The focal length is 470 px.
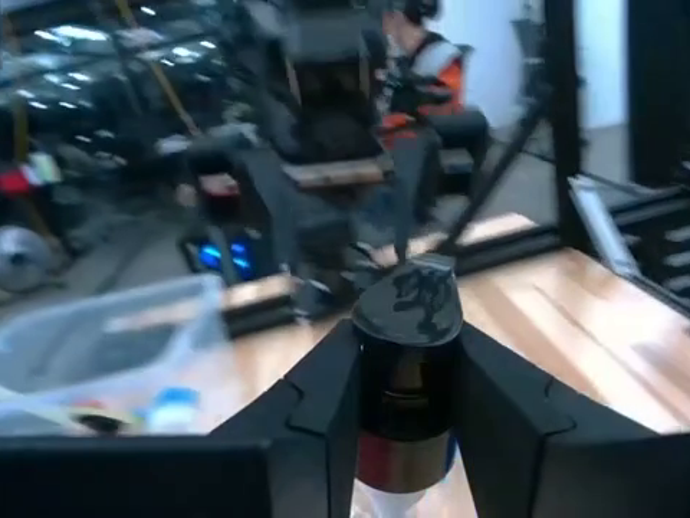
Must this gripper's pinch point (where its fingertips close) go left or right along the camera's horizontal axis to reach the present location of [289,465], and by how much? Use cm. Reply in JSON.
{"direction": "left", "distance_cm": 1.9}

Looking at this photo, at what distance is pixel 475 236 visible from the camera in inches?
28.77

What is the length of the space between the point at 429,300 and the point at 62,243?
4.34 meters

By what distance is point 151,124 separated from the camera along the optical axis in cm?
370.6

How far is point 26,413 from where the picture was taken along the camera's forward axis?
380mm

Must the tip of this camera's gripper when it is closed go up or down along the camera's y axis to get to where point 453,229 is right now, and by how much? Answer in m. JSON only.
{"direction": "up", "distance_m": 0.060}

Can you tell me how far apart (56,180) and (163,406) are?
396.6 centimetres

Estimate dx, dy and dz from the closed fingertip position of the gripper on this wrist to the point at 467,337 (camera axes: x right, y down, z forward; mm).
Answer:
(11, -4, -15)

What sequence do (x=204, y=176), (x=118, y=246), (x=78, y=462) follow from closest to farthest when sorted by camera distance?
(x=78, y=462)
(x=204, y=176)
(x=118, y=246)

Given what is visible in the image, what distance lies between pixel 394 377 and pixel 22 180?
4255mm

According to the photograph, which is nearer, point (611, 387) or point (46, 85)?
point (611, 387)

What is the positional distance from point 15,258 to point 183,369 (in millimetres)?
3627

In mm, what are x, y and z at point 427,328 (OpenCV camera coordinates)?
(17, 14, 92)

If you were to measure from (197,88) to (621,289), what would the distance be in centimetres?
369.6

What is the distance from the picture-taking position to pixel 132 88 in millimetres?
3609

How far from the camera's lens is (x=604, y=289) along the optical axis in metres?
0.54

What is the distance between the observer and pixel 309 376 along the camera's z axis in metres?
0.08

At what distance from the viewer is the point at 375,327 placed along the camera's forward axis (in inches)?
3.67

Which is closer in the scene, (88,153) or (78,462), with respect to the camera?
(78,462)

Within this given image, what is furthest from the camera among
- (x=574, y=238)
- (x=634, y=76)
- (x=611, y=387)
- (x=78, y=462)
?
(x=634, y=76)

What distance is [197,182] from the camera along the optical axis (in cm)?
31.8

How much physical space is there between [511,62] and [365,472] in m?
4.11

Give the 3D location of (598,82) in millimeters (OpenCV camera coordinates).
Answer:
(1845, -1279, 3296)

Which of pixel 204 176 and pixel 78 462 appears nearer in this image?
pixel 78 462

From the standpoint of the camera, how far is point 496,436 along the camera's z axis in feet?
0.24

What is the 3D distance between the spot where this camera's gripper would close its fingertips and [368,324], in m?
0.02

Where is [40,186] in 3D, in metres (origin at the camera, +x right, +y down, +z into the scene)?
(-2.310, -0.551, 3.603)
